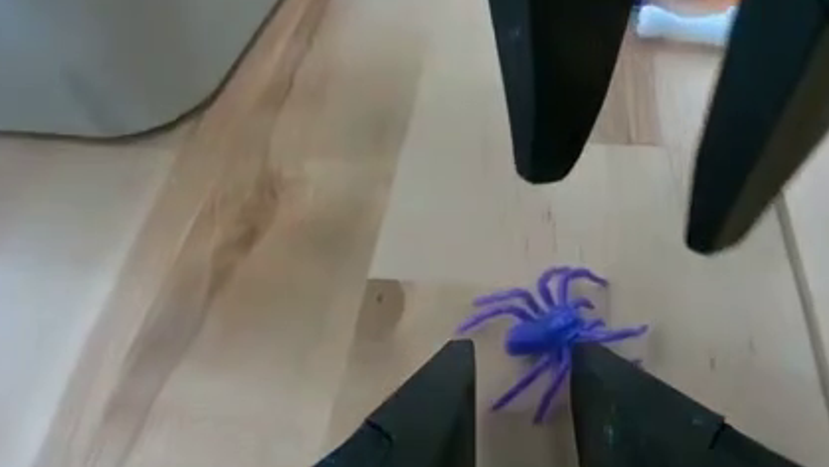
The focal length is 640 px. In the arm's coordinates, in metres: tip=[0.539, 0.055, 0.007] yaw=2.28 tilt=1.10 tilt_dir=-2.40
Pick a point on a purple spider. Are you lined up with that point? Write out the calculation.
Purple spider: pixel (551, 327)
Going straight down, the gripper lands at: (526, 388)
Gap right in the picture ≈ 0.006 m
Gap up in the picture ≈ 0.011 m
Picture right, in the arm's axes = (cos(yaw), sin(yaw)) = (cos(2.28), sin(2.28)) = (-0.651, 0.759)
Picture up, in the arm's axes = (-sin(yaw), cos(yaw)) = (-0.759, -0.651)
Move = gap right · picture right + gap up · picture up = 0.006 · (-0.651, 0.759) + 0.011 · (-0.759, -0.651) = (-0.012, -0.003) m
Goal = tip + move = (0.539, 0.055) + (-0.012, -0.003) = (0.527, 0.052) m
Length of the move = √((-0.012)² + (-0.003)²) = 0.012 m
Lined up (within 0.02 m)? 0.012 < 0.02, so yes
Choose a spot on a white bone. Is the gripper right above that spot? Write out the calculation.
White bone: pixel (661, 24)
Going straight down, the gripper lands at: (526, 388)
Gap right in the picture ≈ 0.044 m
Gap up in the picture ≈ 0.107 m
Picture right, in the arm's axes = (cos(yaw), sin(yaw)) = (cos(2.28), sin(2.28)) = (-0.651, 0.759)
Picture up, in the arm's axes = (-sin(yaw), cos(yaw)) = (-0.759, -0.651)
Move = gap right · picture right + gap up · picture up = 0.044 · (-0.651, 0.759) + 0.107 · (-0.759, -0.651) = (-0.110, -0.036) m
Goal = tip + move = (0.539, 0.055) + (-0.110, -0.036) = (0.429, 0.019) m
Length of the move = √((-0.110)² + (-0.036)²) = 0.116 m
Lined up (within 0.02 m)? 0.116 ≥ 0.02, so no
